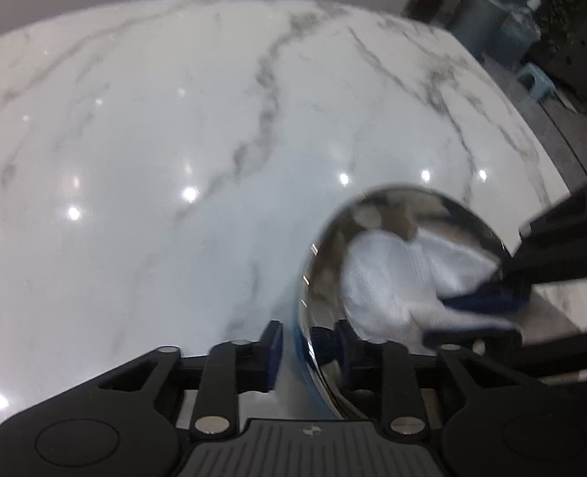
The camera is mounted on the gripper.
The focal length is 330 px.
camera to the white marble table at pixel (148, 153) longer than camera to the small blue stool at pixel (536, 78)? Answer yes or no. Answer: no
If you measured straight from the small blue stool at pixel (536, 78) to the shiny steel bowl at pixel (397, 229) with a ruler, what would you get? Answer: 89.3 inches
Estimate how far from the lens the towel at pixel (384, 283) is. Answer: 6.7 inches
